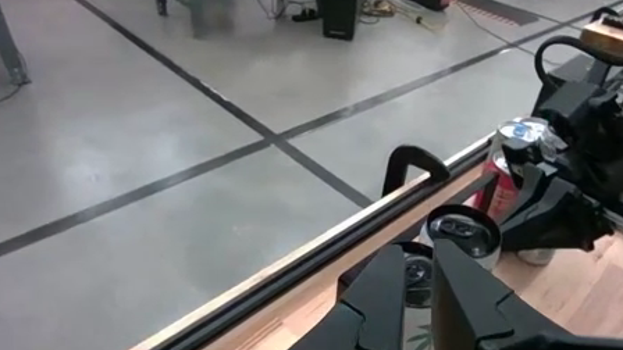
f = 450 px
(1) So is the spot at 416,34 further from the camera than 6 m, would you say?
Solution: no
(2) nearer the camera? the spot at 408,20 or the spot at 334,118
Solution: spot at 334,118
(3) Is the spot at 543,324 more than 0.03 m from where the picture was taken?
Solution: yes
(4) Can you tell how far the spot at 39,318 is from the camera (metres)? Leave out the unit.
Solution: 1.4
(5) Is the spot at 363,302 more distant from the camera than 0.03 m?
Solution: yes
(6) Does the spot at 456,78 lie beyond 4.5 m of the camera?
Solution: no
(7) How much distance lies between the spot at 543,324 and the spot at 408,20, point to point (metres)? Leave out the unit.
Solution: 4.4
(8) Please determine how far apart the spot at 363,302 and the spot at 456,78 are. I need it in metres. Leave out the unit.
Solution: 3.4
